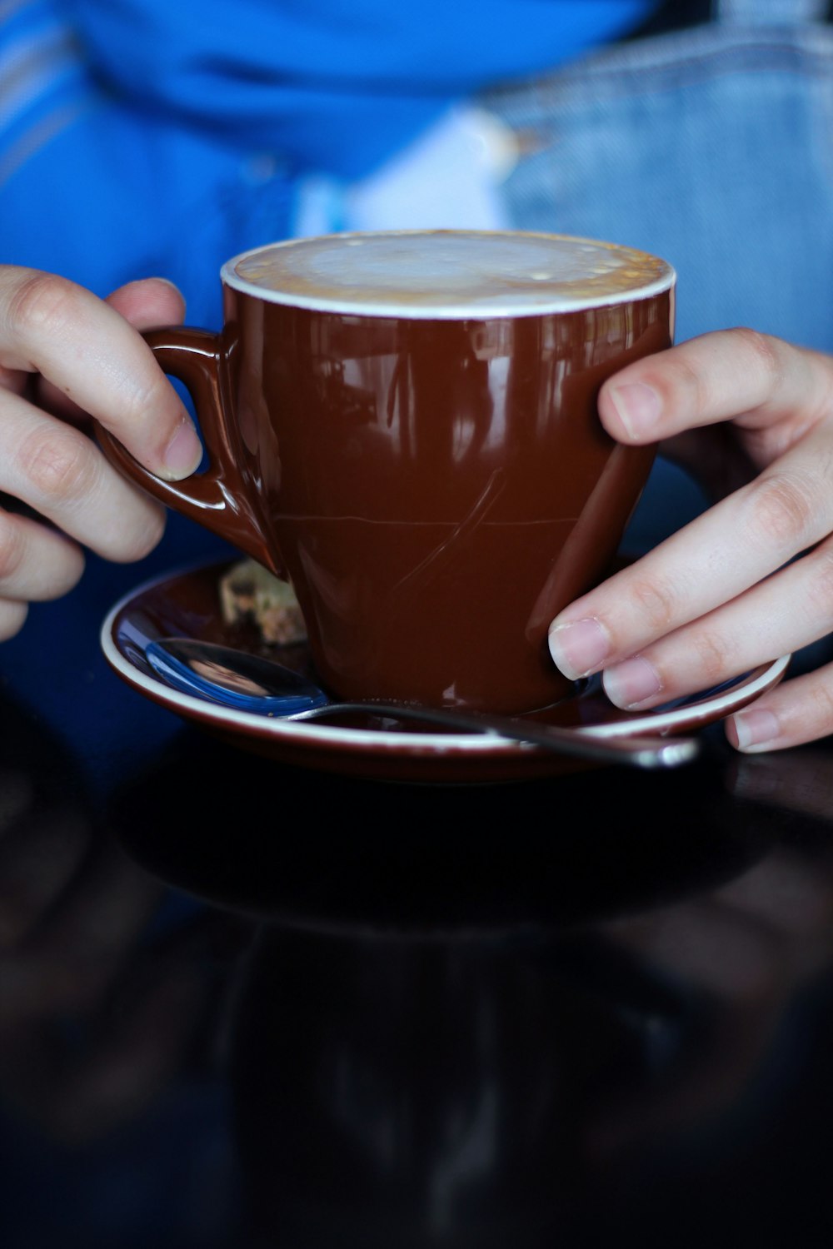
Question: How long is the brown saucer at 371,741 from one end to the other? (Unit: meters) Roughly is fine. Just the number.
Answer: 0.13

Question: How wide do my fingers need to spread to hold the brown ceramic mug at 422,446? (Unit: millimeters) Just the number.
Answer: 94

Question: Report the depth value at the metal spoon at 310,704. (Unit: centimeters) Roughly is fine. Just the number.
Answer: 38

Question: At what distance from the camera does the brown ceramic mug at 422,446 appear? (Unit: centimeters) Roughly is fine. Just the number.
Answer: 35

